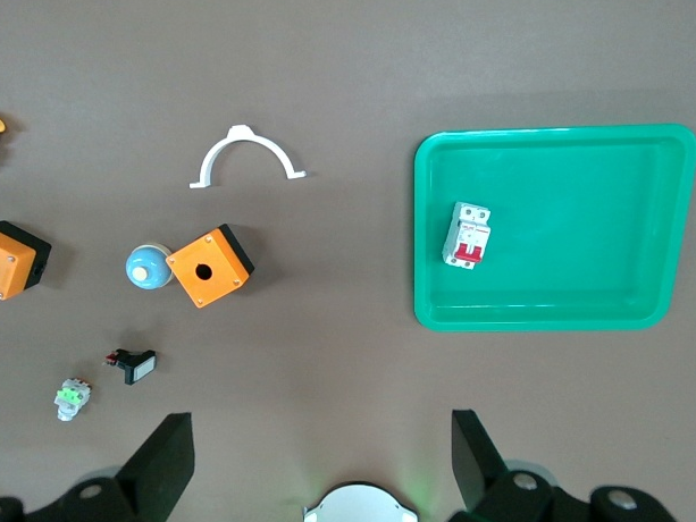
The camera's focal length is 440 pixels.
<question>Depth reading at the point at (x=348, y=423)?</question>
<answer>27.2 inches</answer>
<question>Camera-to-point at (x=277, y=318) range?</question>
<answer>25.3 inches</answer>
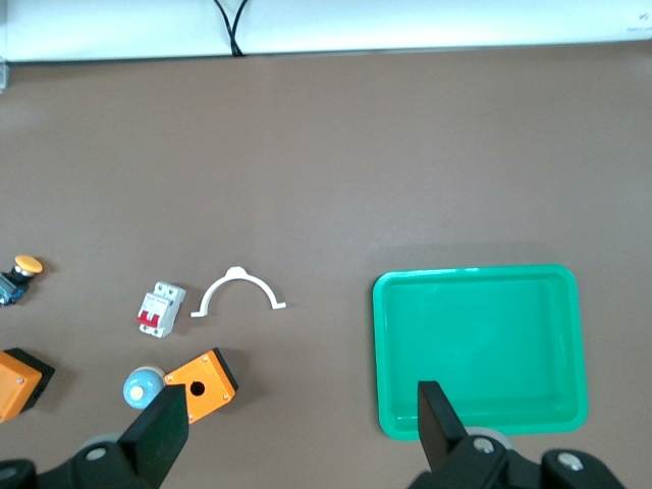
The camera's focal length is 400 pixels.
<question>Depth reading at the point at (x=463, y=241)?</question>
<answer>26.2 inches</answer>
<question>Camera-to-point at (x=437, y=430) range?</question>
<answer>4.8 inches</answer>
